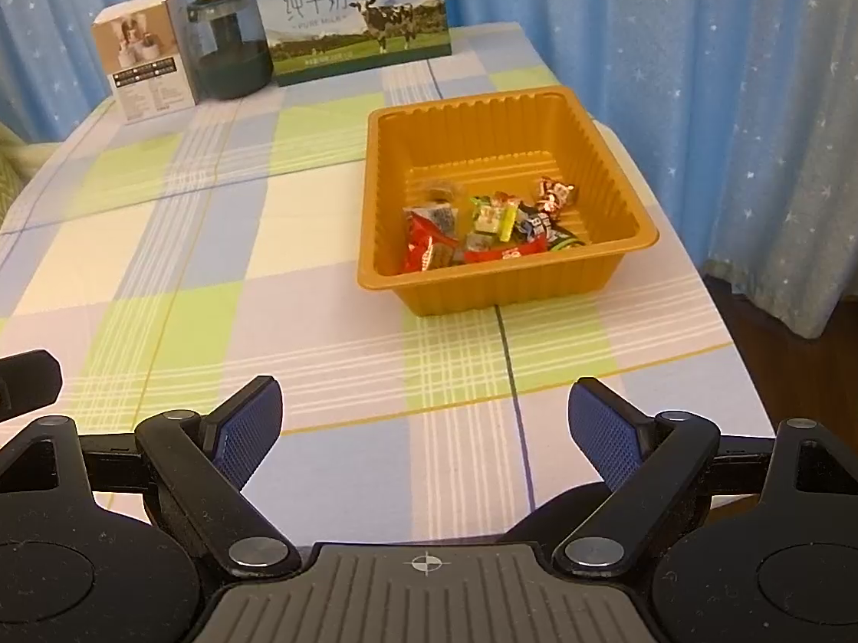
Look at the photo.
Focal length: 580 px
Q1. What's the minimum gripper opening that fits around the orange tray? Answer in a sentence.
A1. The width across the orange tray works out to 217 mm.

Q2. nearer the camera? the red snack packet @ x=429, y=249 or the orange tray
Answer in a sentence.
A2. Out of the red snack packet @ x=429, y=249 and the orange tray, closest to the camera is the red snack packet.

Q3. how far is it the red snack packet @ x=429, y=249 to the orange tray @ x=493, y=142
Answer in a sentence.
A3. The distance of the red snack packet @ x=429, y=249 from the orange tray @ x=493, y=142 is about 218 mm.

